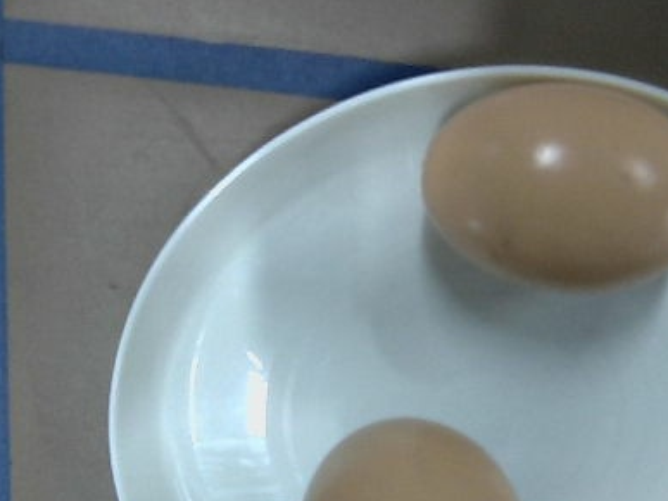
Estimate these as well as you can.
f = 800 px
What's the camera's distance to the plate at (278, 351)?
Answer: 201 mm
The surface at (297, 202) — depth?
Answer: 188 mm
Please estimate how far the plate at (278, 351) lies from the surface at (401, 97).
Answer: 70 mm
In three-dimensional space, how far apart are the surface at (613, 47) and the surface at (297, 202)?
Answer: 79 mm
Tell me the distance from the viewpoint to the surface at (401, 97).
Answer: 173 mm
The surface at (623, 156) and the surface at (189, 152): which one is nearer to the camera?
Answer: the surface at (623, 156)
